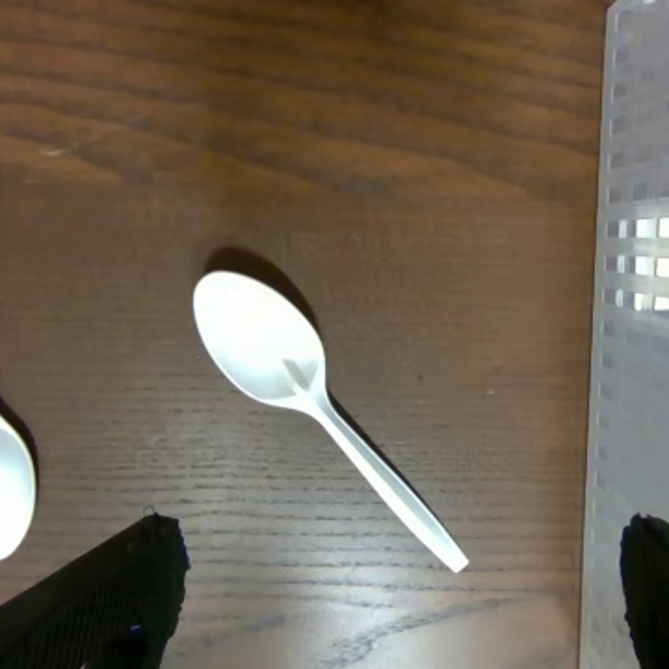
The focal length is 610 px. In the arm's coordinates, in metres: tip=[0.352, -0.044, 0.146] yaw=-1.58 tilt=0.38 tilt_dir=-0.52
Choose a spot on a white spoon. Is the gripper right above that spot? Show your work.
White spoon: at (262, 341)
Going straight down, the gripper lands at: (321, 375)
Offset right in the picture ~ -0.022 m
Offset up in the picture ~ 0.014 m
Picture right, in the arm's axes = (cos(yaw), sin(yaw)) = (cos(-1.58), sin(-1.58)) = (-0.009, -1.000)
Picture up, in the arm's axes = (-sin(yaw), cos(yaw)) = (1.000, -0.009)
Move = offset right * picture right + offset up * picture up = -0.022 * (-0.009, -1.000) + 0.014 * (1.000, -0.009) = (0.014, 0.022) m
Goal = tip + move = (0.352, -0.044) + (0.014, 0.022) = (0.366, -0.022) m
Length of the move = sqrt(0.014**2 + 0.022**2) = 0.026 m
Lined up (within 0.02 m)? 0.026 >= 0.02, so no
